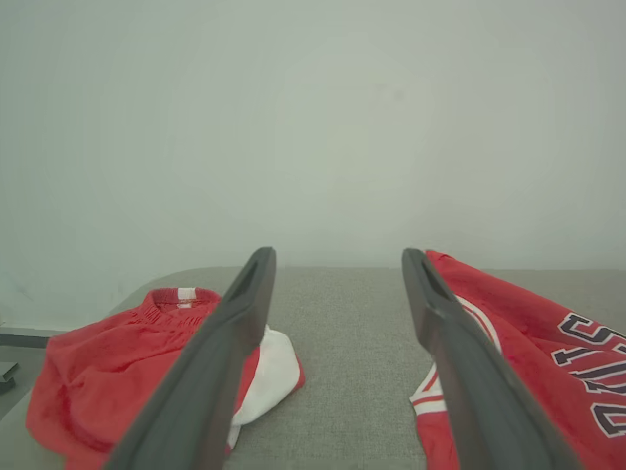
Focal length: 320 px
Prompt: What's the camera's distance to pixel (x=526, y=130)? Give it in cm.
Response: 53.4

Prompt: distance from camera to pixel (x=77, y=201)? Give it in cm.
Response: 65.9

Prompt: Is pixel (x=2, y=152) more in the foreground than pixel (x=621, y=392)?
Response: No.

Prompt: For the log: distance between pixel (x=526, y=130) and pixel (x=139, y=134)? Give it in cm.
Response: 70.6

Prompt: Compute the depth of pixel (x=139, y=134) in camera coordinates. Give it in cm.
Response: 60.0

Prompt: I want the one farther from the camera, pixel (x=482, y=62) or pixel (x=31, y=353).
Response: pixel (x=31, y=353)

